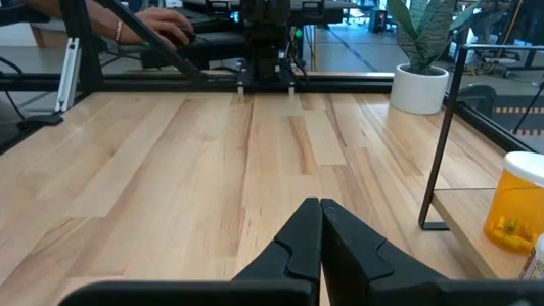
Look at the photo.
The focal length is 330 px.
Input: Depth to the surface at x=27, y=158, please.
Output: 46.2 centimetres
Input: Please tell me the depth of the surface at x=303, y=207 as seen from the camera.
Output: 9.8 centimetres
Input: What depth would a depth sensor at the camera report for the surface at x=445, y=5?
Output: 51.4 centimetres
Input: how far away is the surface at x=386, y=195 from the camera in this shot
Output: 38.2 centimetres
Input: Is the distance from the camera to the surface at x=379, y=41 smaller than the distance from the camera to the surface at x=13, y=86?
Output: no
Input: Let me know whether the surface at x=4, y=219 is farther from the camera than 60 centimetres.
Output: no
